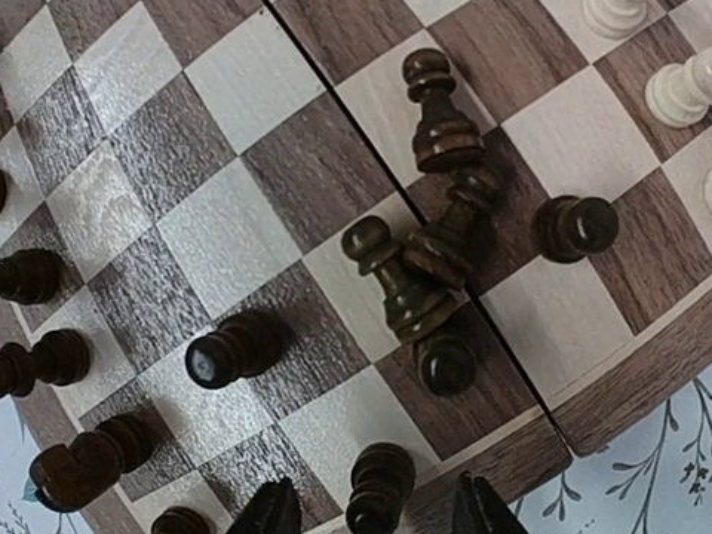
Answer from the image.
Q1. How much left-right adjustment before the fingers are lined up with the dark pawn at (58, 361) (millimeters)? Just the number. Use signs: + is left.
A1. 86

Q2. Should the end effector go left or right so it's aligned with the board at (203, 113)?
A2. left

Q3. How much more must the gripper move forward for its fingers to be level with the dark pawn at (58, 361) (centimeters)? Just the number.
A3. 3.3

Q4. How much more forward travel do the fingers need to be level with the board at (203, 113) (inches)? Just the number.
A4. 2.6

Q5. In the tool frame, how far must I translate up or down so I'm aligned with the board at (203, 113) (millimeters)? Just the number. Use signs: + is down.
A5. -65

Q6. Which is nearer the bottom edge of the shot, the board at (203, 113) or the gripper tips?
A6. the gripper tips

